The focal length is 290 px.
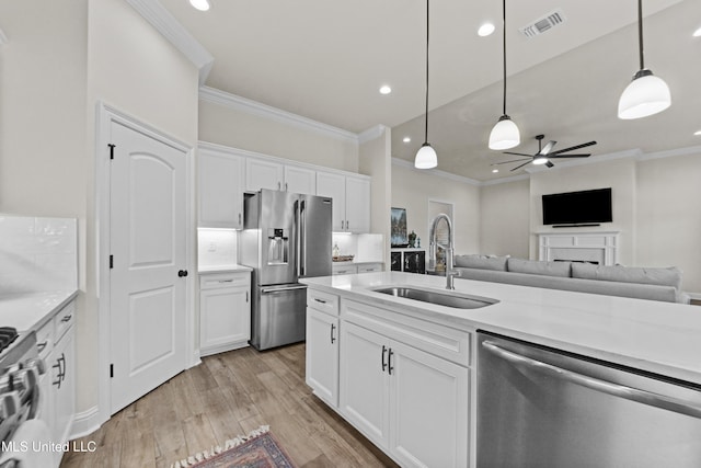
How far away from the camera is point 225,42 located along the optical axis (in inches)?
104

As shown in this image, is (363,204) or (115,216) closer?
(115,216)

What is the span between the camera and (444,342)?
1287 millimetres

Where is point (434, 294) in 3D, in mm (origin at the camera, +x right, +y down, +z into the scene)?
(543, 391, 1875)

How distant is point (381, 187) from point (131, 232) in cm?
327

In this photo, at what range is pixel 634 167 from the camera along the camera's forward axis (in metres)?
6.05

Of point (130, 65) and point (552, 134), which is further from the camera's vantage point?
point (552, 134)

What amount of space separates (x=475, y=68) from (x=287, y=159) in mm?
2455

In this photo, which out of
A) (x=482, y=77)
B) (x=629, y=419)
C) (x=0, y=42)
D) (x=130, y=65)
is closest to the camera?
(x=629, y=419)

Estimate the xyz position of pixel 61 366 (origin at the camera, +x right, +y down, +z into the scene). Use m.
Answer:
(-1.53, 0.70, 1.54)

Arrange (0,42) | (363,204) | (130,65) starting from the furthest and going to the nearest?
1. (363,204)
2. (130,65)
3. (0,42)

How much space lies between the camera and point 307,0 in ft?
7.16

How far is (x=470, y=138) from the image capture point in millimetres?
5285

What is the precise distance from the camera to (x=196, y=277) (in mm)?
2875

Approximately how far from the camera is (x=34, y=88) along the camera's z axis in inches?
68.6

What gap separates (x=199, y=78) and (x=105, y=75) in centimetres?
130

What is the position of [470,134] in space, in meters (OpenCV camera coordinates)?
(2.10, -1.75, 5.07)

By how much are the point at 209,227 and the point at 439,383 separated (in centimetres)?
281

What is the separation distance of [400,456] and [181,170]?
276 centimetres

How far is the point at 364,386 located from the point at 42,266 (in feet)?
6.79

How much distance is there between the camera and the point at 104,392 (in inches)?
75.7

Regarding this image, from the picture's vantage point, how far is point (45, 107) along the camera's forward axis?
1.77 m

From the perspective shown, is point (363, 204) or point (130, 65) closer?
point (130, 65)
